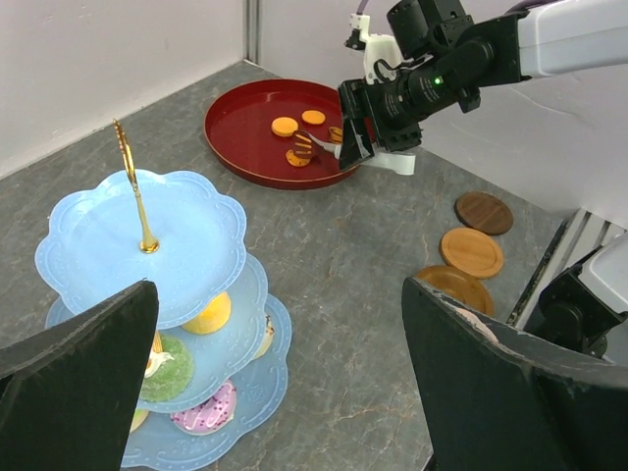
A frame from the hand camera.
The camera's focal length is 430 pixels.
distance gripper fingertips→the yellow cake near (214, 324) (inches)? Round it. Tell me briefly.

My estimate: 10 inches.

What lateral offset separates the green cake near (165, 385) from the gripper's fingertips (inches)? Round it. Tell me briefly.

My estimate is 4 inches to the left.

how far in front of the tool tip is the green cake near (165, 385), along the approach
(Unit: inches) Round it. Tell me briefly.

2 inches.

